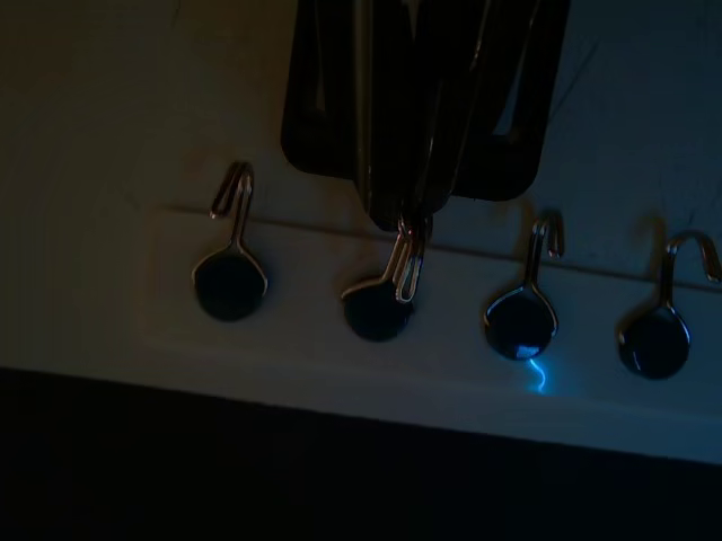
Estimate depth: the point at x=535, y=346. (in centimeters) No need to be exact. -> roughly 13 centimeters
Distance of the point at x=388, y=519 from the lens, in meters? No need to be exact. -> roughly 0.14 meters
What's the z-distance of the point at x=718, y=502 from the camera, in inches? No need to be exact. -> roughly 6 inches
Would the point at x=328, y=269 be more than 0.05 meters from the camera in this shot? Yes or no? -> yes
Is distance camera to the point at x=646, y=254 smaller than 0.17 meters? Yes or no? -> yes
